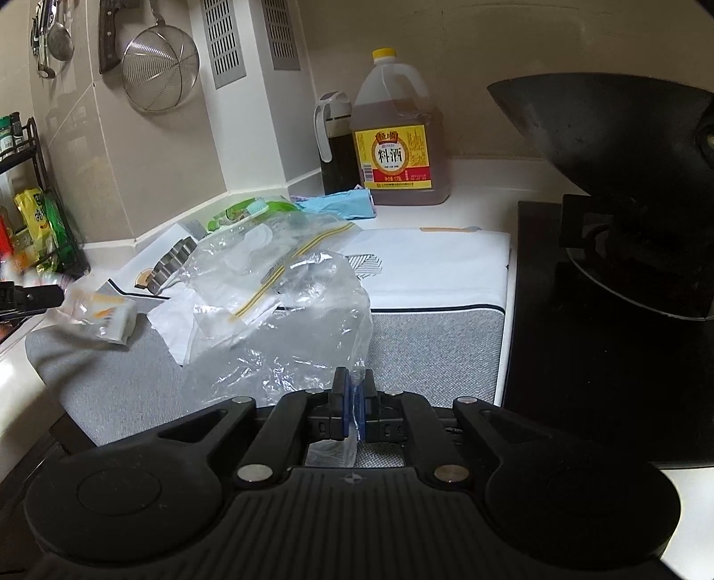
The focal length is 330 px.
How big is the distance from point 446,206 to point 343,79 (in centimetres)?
32.6

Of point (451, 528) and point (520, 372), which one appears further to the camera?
point (520, 372)

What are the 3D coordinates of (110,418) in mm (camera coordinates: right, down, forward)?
(-167, 83, 171)

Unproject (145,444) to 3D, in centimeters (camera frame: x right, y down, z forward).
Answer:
(-4.6, 3.2, 5.7)

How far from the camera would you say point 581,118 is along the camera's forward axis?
0.14 metres

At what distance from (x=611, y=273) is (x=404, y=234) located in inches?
8.30

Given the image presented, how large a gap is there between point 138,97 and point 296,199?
0.33 metres

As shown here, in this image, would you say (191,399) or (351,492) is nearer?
(351,492)

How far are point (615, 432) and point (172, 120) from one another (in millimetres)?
680

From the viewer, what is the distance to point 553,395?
155mm

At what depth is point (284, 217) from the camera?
35.3cm

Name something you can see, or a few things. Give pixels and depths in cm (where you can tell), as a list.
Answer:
- pouch [104, 320]: 25.4 cm
- grey mat [424, 347]: 19.8 cm
- black wok [624, 147]
- dark bottle [334, 152]: 51.2 cm
- crumpled clear plastic bag [277, 321]
- blue glove [343, 202]: 46.7 cm

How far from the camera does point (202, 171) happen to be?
54.5cm

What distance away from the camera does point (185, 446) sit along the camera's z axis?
0.06 m

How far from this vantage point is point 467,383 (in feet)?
0.54

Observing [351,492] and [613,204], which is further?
[613,204]

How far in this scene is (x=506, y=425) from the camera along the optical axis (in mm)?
76

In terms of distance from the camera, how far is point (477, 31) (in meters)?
0.39
